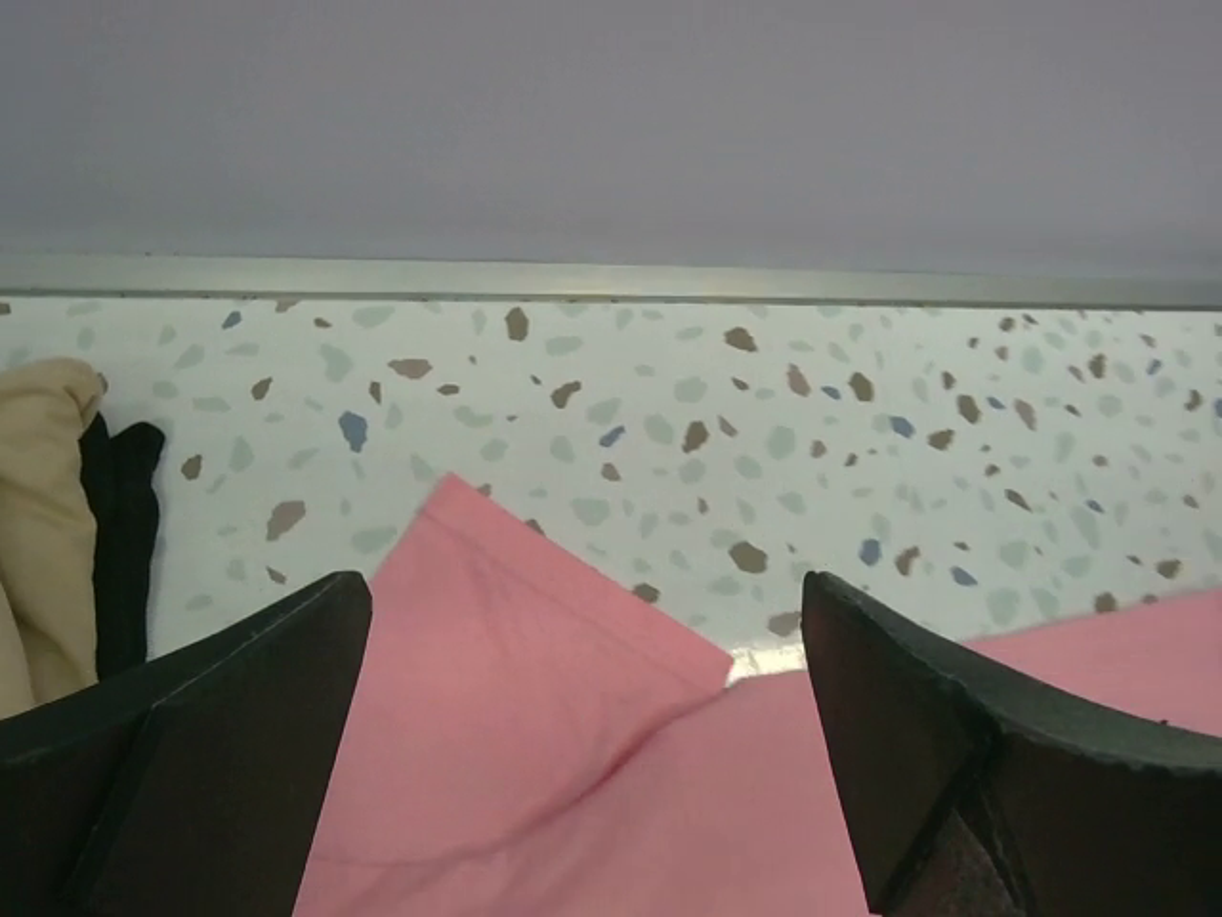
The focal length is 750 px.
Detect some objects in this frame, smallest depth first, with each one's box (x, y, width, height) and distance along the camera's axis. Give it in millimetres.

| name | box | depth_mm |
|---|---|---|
| beige fabric bag | [0, 359, 103, 357] | 290 |
| pink cloth | [296, 478, 926, 439] | 337 |

